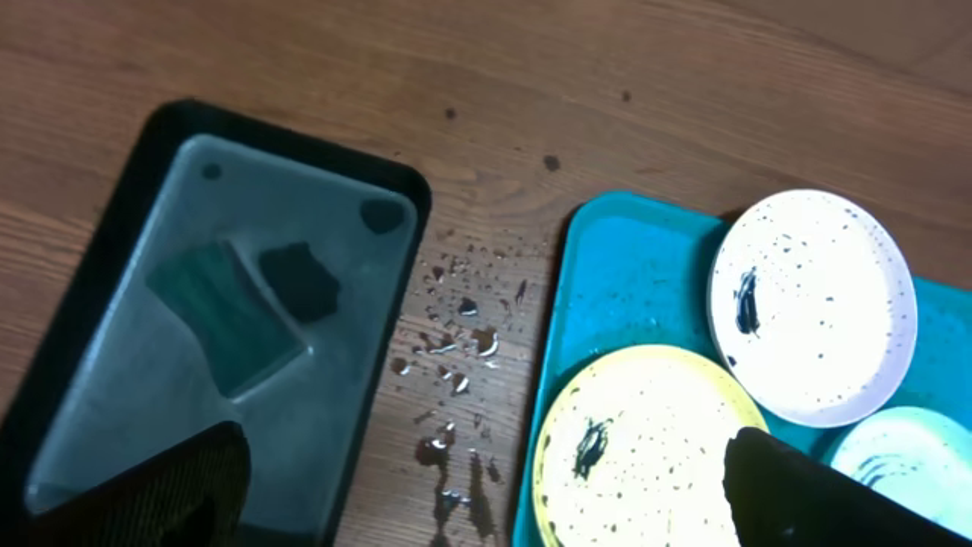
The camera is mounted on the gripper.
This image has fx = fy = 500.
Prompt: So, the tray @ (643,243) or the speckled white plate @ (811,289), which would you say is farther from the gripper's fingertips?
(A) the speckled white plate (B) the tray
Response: (A)

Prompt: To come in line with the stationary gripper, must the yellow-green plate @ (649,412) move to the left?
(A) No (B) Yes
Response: (B)

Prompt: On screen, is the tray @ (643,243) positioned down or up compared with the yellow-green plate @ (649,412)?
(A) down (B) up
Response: (B)

